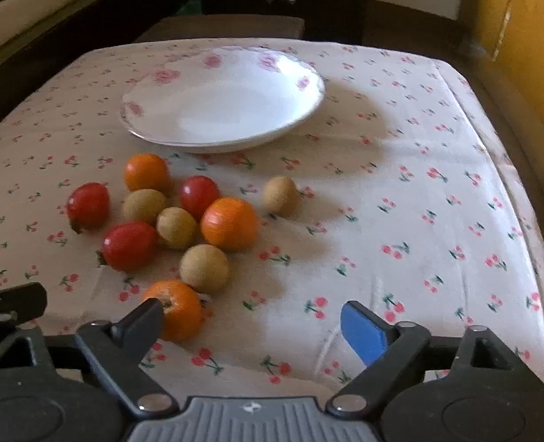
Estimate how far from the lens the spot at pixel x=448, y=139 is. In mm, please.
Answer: 285 millimeters
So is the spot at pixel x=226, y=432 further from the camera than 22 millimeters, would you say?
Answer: yes
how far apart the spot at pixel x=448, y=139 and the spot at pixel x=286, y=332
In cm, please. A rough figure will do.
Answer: 24 centimeters
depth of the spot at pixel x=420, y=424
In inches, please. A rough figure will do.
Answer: 2 inches
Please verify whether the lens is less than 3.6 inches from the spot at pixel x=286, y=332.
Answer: no
